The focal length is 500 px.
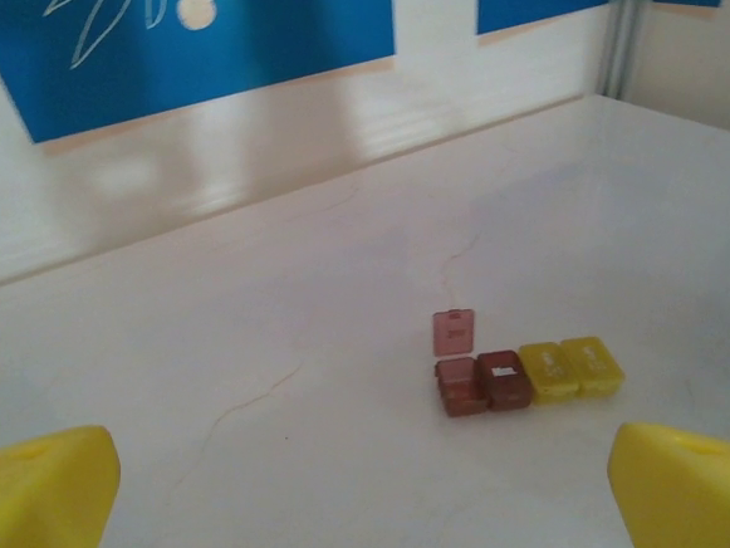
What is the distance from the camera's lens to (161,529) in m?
0.286

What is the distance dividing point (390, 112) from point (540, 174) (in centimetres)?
20.9

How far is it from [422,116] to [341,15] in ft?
0.587

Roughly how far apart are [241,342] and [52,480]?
1.104 feet

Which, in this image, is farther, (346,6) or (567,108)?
(567,108)

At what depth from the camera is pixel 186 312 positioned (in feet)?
1.457

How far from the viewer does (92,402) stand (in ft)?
1.208

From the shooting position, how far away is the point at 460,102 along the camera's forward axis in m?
0.697

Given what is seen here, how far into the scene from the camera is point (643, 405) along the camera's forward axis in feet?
1.069

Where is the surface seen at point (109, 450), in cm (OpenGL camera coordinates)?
(-4.9, -3.4, -9.3)

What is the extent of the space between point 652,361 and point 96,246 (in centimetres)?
55.3

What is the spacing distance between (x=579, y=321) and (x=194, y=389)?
0.994 ft

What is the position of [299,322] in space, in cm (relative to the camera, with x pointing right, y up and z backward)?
(-5.6, -4.1, -42.1)

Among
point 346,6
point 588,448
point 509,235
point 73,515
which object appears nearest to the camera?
point 73,515

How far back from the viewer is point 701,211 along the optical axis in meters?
0.499

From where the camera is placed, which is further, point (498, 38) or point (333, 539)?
point (498, 38)

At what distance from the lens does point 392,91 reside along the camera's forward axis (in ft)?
2.089

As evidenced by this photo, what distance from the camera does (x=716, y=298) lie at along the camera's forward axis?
0.399 m

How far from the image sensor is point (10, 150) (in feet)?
1.530

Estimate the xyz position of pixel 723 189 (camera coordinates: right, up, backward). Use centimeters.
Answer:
(38.3, 9.1, -53.0)

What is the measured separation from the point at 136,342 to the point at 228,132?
0.266 meters

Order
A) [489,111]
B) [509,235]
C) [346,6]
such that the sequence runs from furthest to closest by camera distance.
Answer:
[489,111]
[346,6]
[509,235]

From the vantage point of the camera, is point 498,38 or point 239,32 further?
point 498,38
